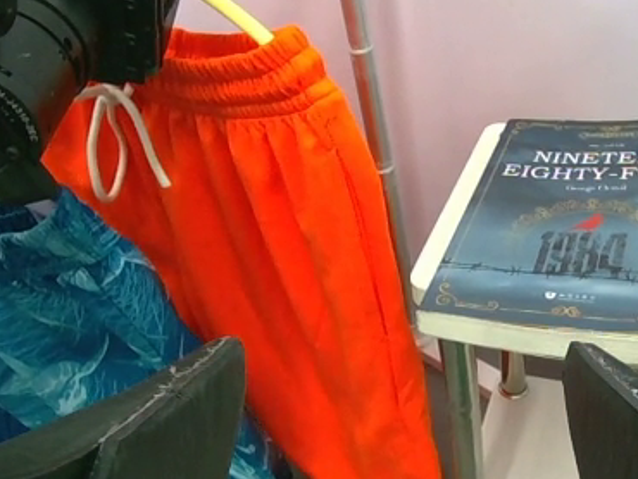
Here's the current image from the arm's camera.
<question>Say the depth of the white drawstring at x=119, y=131. (Unit: millimetres) Roughly is fine.</question>
<answer>The white drawstring at x=119, y=131 sits about 469 mm away.</answer>
<question>How much distance separates the camera from point x=238, y=443 (millimetres)? Roughly is fine.</question>
<answer>Roughly 513 mm.</answer>
<question>Guess how far point x=368, y=40 is from the lens. (Unit: millimetres) Roughly is fine.</question>
<answer>About 592 mm from the camera.</answer>
<question>Please compare point x=212, y=76 and point x=2, y=140 and say which is nearer to the camera.</question>
<answer>point x=2, y=140</answer>
<question>how far is it point x=2, y=140 to the white drawstring at x=119, y=131
(Unit: millimetres) Roughly is fine.</question>
<answer>Approximately 172 mm.</answer>
